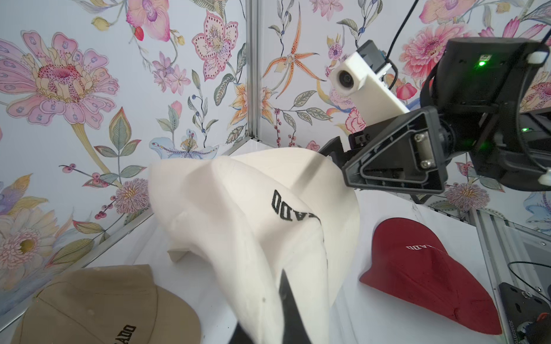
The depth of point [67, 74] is 31.2 cm.
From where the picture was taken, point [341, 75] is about 20.1 cm away.
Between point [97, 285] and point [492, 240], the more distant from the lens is point [492, 240].
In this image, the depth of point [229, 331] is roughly 32.3 cm.
